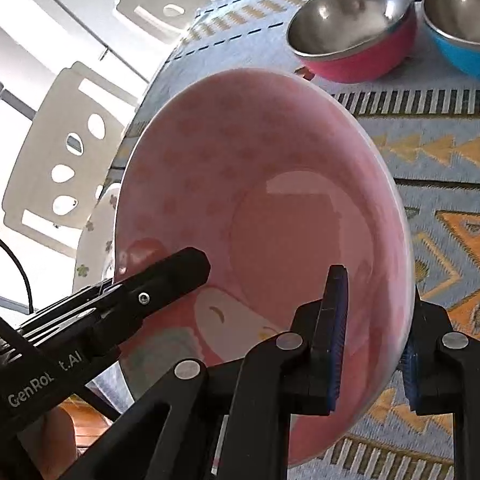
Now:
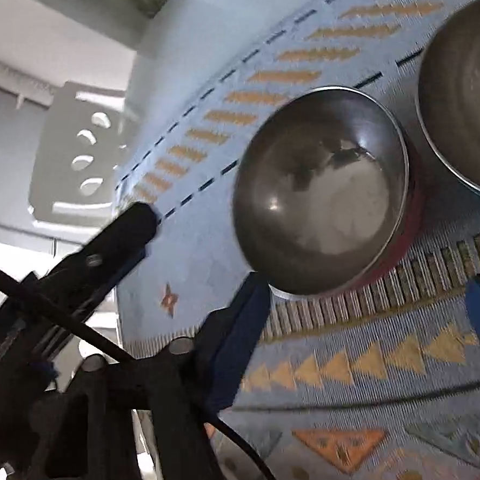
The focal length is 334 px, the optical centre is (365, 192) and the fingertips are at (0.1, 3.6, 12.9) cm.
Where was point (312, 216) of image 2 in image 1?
[339, 41]
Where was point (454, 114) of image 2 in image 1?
[447, 11]
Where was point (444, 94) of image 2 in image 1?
[445, 0]
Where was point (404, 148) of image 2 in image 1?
[408, 10]
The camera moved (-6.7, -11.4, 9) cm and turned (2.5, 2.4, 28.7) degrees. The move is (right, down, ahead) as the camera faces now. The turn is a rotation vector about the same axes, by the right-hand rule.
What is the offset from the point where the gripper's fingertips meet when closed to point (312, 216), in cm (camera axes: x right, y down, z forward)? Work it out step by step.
In image 1: (339, 41)
Lens distortion: too large to triangulate
Estimated depth ≈ 21.2 cm
Right of the camera = (x - centre x) × depth / focal length = (312 - 365) × 21.2 / 334 = -3.4 cm
Down from the camera = (y - centre y) × depth / focal length = (216 - 192) × 21.2 / 334 = 1.5 cm
Offset = (right, down, depth) - fingertips = (-3.4, 1.5, 21.2) - (0.1, 3.6, 12.9) = (-3.5, -2.1, 8.3) cm
Would closing now pinch that exact spot? no
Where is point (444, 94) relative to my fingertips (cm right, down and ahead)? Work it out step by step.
In image 1: (445, 0)
Lens distortion: too large to triangulate
Estimated depth ≈ 15.6 cm
Right of the camera ≈ 3.9 cm
Down from the camera ≈ -4.8 cm
Offset = (right, down, depth) - fingertips = (3.9, -4.8, 15.6) - (0.1, 3.6, 12.9) = (3.8, -8.4, 2.7) cm
Would closing now pinch that exact spot? no
